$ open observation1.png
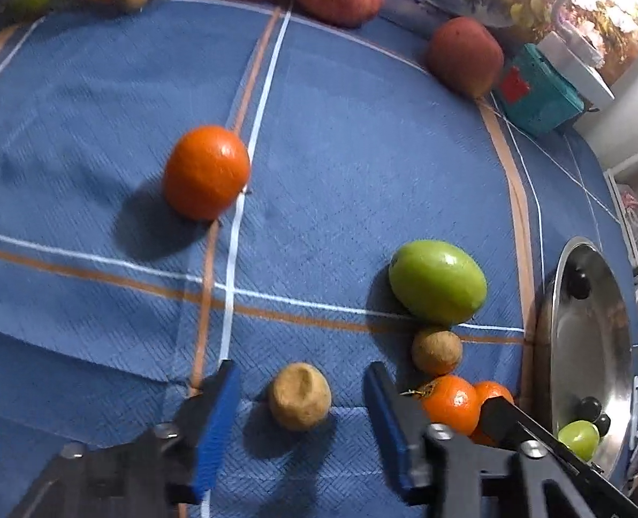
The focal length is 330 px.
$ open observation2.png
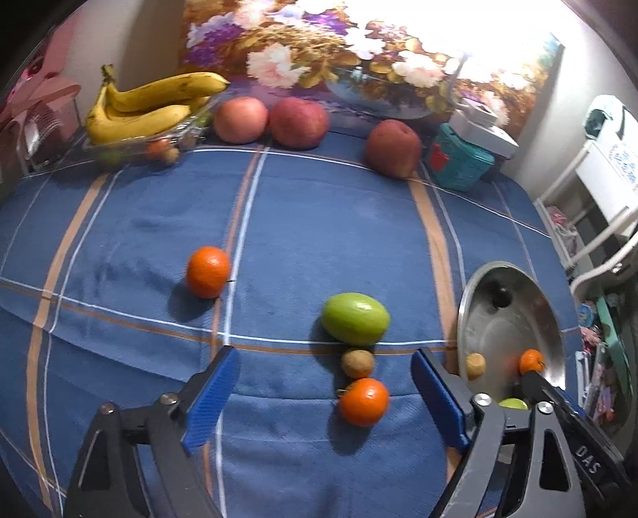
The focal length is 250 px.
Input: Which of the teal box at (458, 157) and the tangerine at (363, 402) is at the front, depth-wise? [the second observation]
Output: The tangerine.
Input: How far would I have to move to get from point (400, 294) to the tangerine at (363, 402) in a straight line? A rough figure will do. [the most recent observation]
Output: About 11 centimetres.
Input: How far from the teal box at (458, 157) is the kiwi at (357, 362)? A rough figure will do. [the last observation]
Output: About 30 centimetres.
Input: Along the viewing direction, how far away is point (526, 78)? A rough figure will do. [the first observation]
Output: About 26 centimetres.
